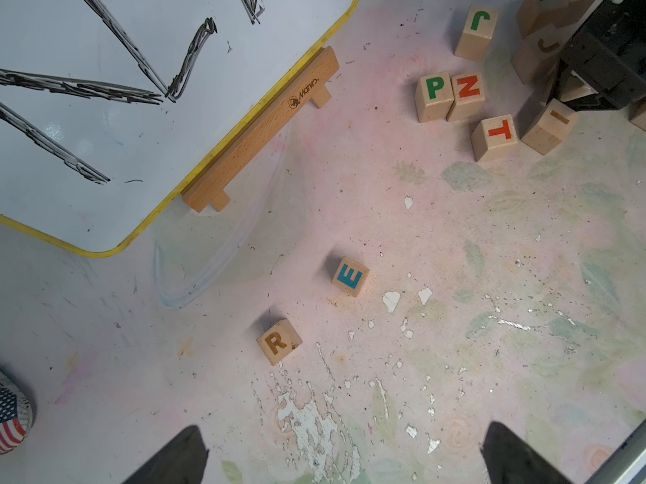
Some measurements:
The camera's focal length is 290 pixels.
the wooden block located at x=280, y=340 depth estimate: 0.28 m
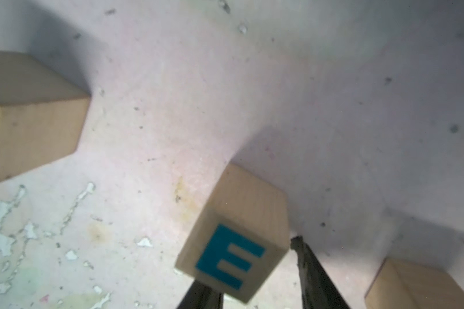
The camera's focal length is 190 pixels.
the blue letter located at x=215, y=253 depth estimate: 0.06 m
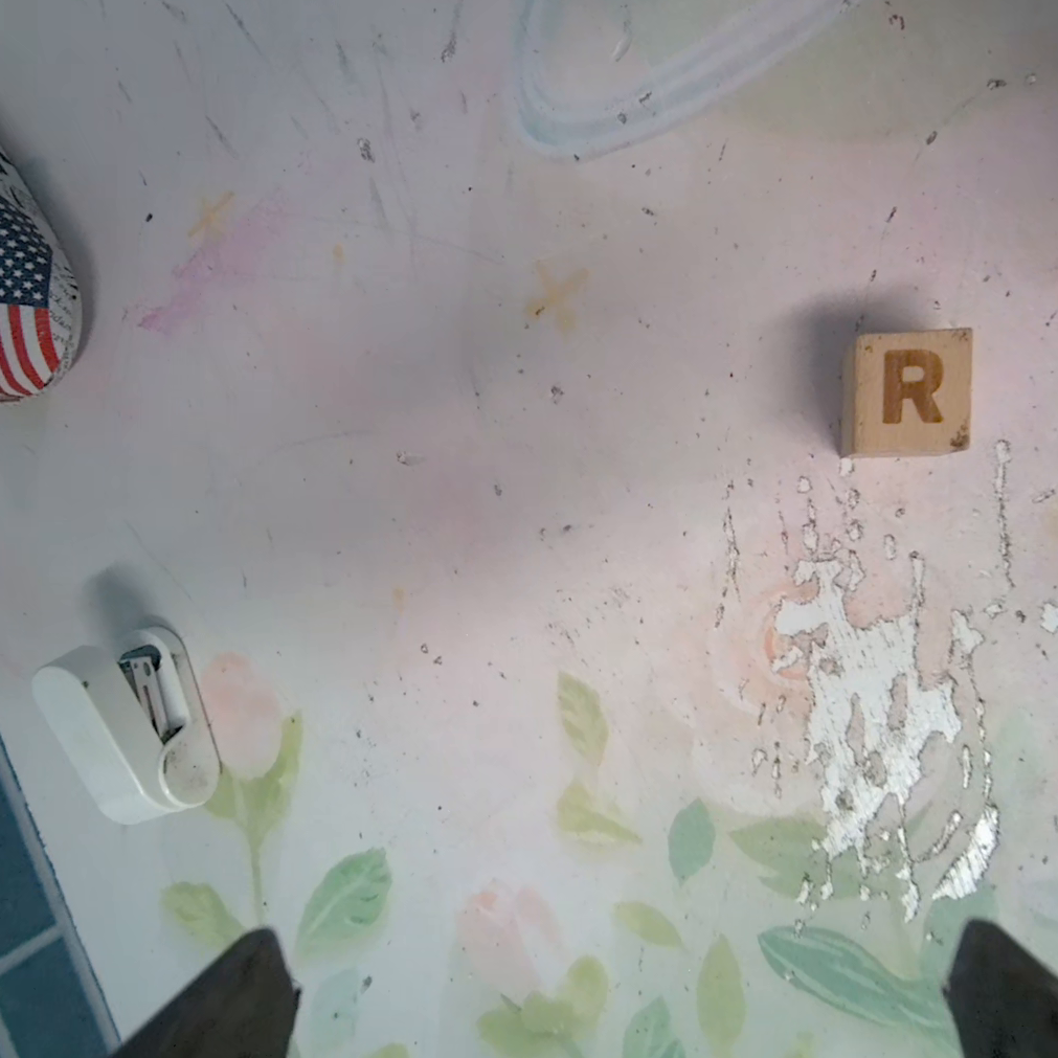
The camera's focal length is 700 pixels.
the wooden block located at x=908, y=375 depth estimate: 0.19 m
